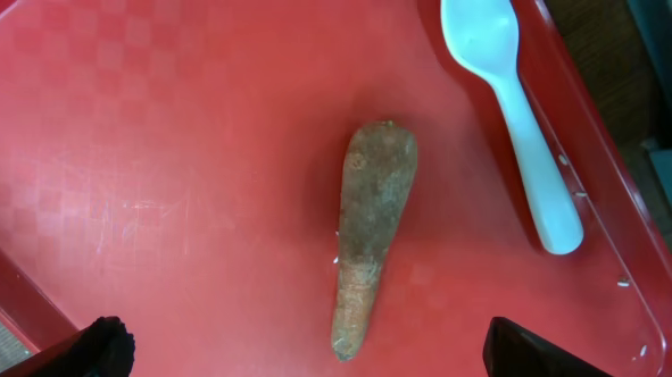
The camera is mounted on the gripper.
Q1. Approach-axis distance from fingertips to the spoon at (519, 114), please. Answer in mm.
A1. 110 millimetres.

Q2. sideways + vertical offset from gripper axis to the spoon at (519, 114)
Answer in mm.
A2. 103 millimetres right; 33 millimetres up.

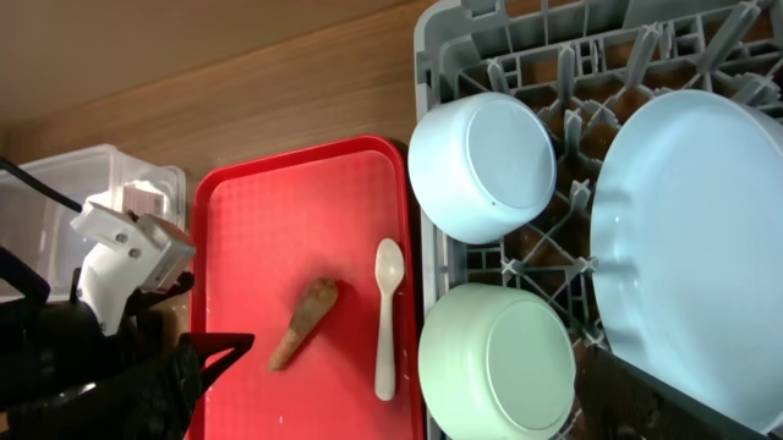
Q3. Approach-axis distance from fingertips to the bowls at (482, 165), please. Answer in mm.
A3. 189 millimetres.

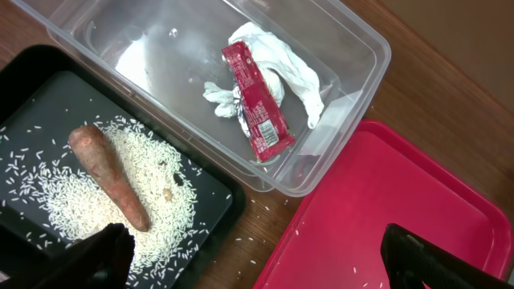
Q4. Approach-axis distance from fingertips to the red-and-white wrapper at (257, 99), please. Answer in mm.
A4. 217 millimetres.

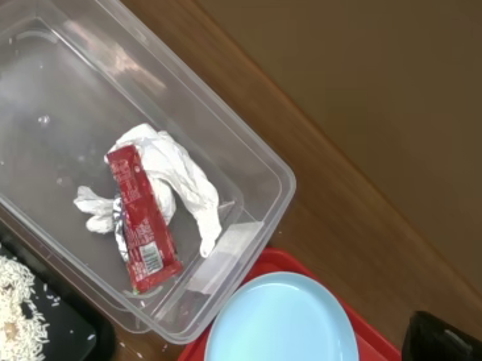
Q5. Approach-axis distance from fingertips to the wrapper at (144, 214), please. Answer in mm.
A5. 273 millimetres.

